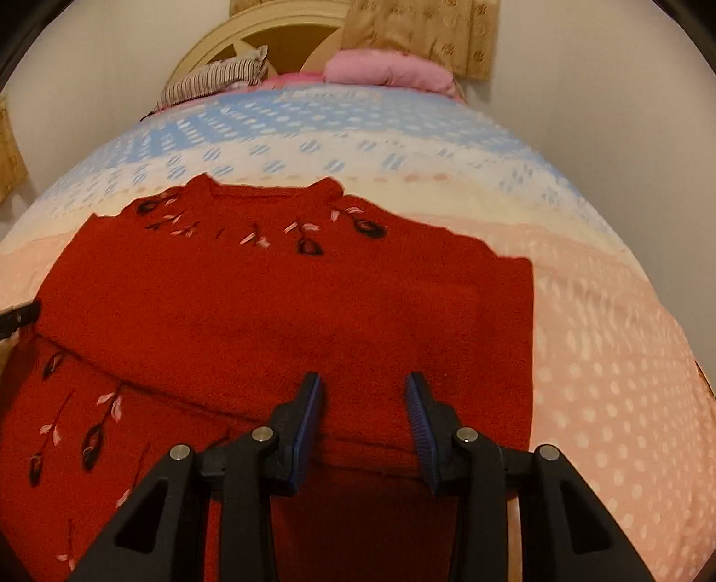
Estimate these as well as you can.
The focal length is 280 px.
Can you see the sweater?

yes

